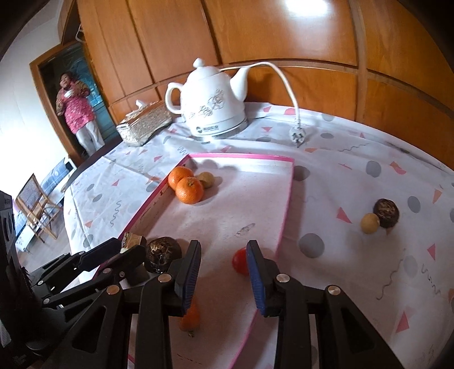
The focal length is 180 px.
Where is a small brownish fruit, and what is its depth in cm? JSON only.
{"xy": [206, 179], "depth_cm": 25.5}
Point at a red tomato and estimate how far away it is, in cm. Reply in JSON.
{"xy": [241, 260], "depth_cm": 15.2}
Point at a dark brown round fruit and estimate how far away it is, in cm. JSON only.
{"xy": [162, 253], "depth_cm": 17.1}
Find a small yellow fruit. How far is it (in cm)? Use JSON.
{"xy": [369, 223], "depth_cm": 14.8}
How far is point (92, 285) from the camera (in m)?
0.082
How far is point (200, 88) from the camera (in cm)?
31.4
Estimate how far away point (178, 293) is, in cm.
7.0
